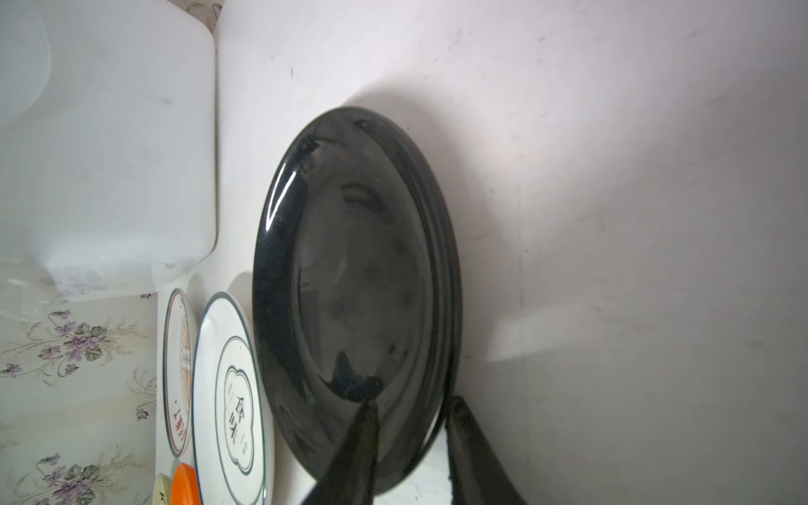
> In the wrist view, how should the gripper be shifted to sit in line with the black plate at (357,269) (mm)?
left by 20 mm, up by 28 mm
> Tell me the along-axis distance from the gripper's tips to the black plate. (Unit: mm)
40 mm
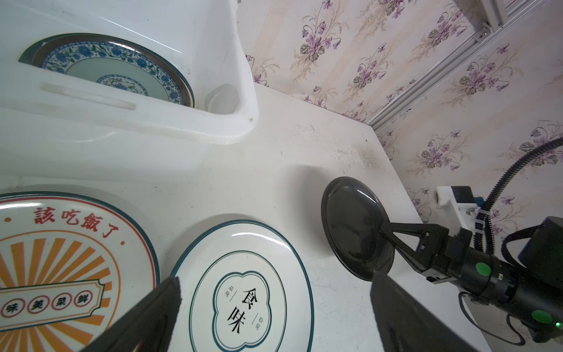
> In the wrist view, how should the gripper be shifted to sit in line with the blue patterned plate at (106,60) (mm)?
left by 222 mm, up by 96 mm
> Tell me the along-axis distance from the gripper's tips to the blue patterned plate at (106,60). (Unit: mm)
236 mm
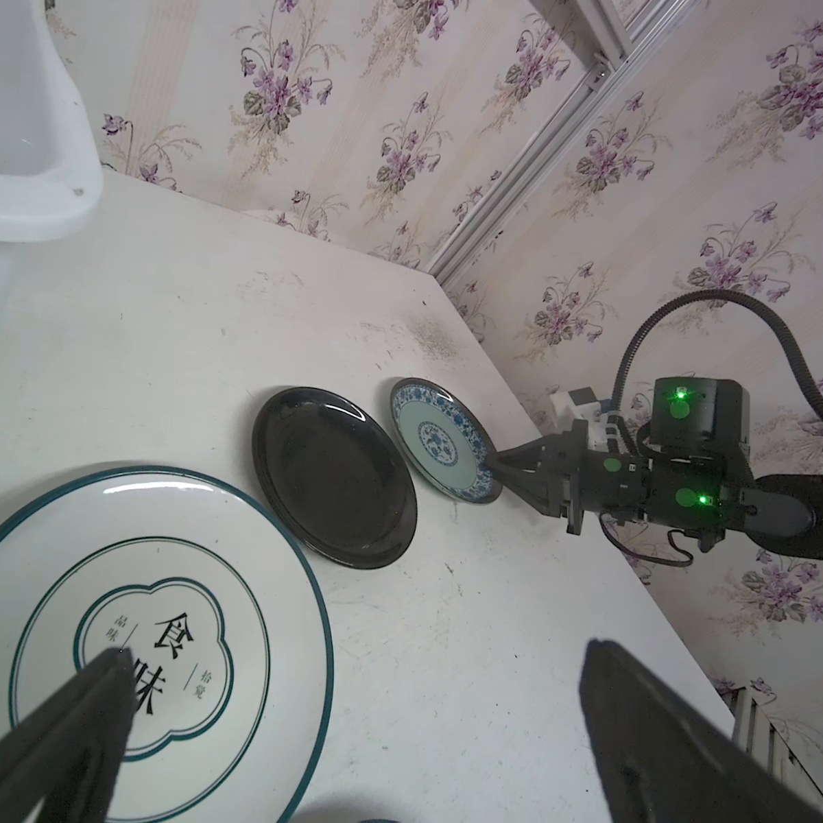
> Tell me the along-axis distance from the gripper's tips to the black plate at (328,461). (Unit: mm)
254 mm
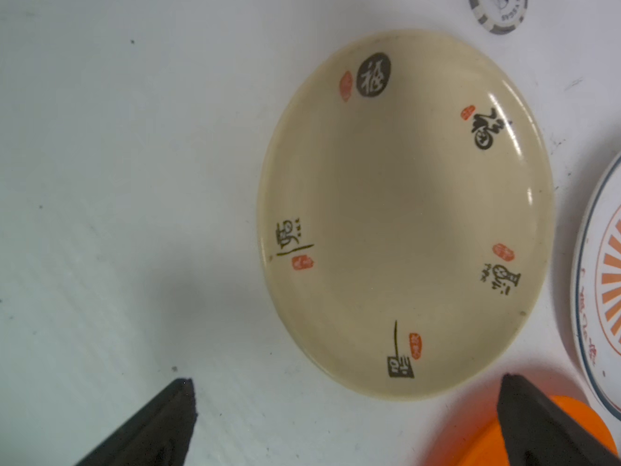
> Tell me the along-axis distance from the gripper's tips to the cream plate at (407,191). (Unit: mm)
83 mm
